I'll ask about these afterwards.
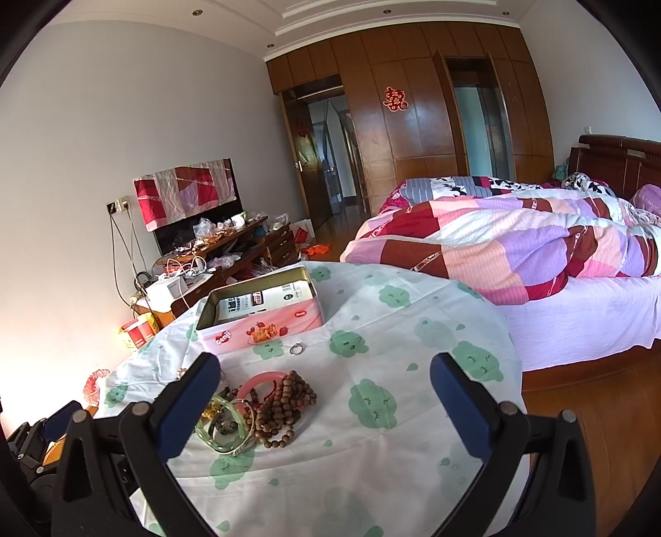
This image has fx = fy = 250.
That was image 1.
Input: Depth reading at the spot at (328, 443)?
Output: 0.195 meters
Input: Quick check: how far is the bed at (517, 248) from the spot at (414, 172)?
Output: 2.616 meters
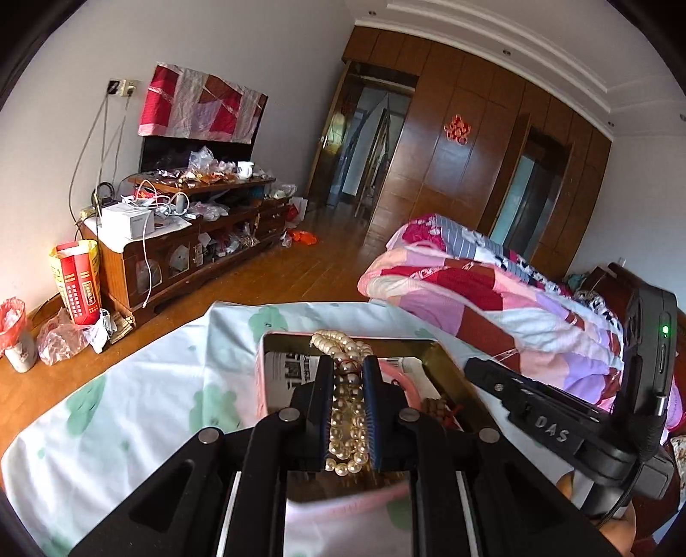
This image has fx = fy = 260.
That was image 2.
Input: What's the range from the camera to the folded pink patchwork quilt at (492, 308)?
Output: 0.683 meters
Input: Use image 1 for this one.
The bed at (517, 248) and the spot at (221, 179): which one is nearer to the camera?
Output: the bed at (517, 248)
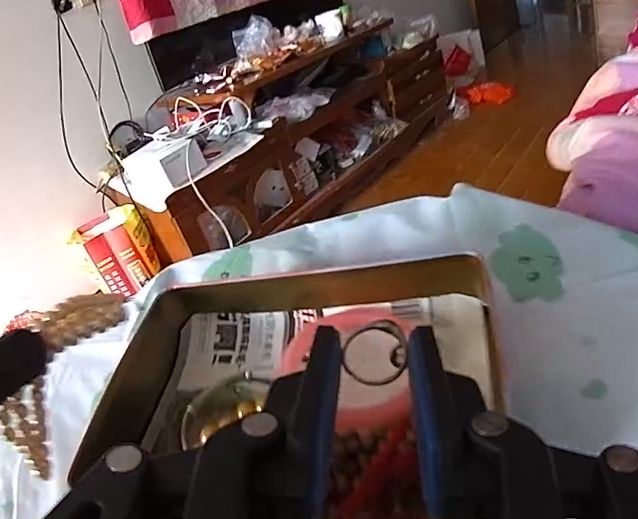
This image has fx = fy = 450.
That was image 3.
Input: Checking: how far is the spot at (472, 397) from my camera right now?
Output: 0.087 meters
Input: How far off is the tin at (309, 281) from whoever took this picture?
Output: 0.251 meters
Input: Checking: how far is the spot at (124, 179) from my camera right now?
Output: 1.203 meters
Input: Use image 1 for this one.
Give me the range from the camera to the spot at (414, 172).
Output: 2.716 meters
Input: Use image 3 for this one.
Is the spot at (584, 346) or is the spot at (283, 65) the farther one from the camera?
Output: the spot at (283, 65)
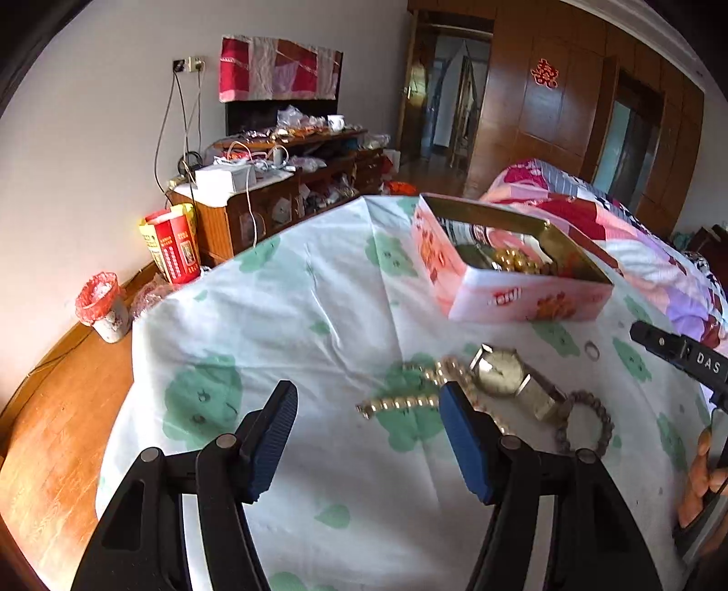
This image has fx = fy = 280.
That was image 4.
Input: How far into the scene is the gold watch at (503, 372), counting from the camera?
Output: 0.155 meters
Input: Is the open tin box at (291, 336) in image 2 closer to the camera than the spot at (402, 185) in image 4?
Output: yes
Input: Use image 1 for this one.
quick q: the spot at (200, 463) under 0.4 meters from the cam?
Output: yes
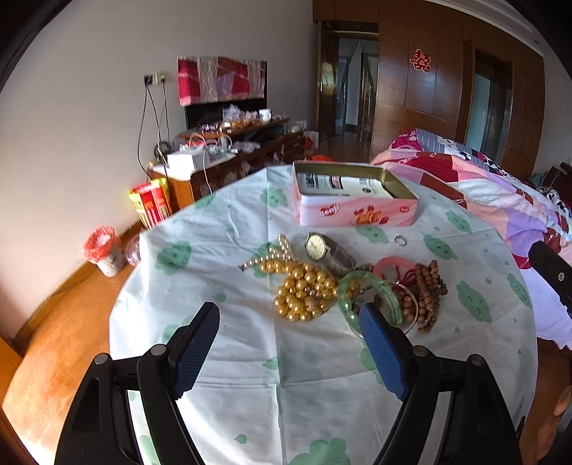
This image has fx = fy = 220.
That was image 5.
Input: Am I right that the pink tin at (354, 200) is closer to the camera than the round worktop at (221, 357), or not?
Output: no
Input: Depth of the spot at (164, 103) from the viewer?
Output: 1.052 meters
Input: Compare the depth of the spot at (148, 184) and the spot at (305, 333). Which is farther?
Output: the spot at (148, 184)
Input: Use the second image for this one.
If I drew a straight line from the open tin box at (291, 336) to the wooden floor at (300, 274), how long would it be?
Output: 1.548 meters
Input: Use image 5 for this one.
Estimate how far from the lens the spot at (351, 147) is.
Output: 3.084 meters
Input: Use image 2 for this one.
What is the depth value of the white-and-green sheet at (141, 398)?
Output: 0.149 meters
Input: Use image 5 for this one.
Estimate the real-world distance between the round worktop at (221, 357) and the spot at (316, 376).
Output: 0.076 meters
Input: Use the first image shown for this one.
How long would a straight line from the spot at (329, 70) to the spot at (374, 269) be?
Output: 3.285 meters
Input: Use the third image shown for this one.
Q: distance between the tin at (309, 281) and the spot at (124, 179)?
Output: 1.132 meters
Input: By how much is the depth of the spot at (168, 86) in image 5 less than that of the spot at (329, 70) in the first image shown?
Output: 1.384 meters
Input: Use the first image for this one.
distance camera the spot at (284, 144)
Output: 2.920 meters
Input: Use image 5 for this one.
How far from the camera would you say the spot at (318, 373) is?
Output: 0.149 meters
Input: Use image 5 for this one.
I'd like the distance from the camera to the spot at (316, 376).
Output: 0.147 meters
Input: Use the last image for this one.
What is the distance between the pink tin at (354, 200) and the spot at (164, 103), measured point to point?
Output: 1.481 meters
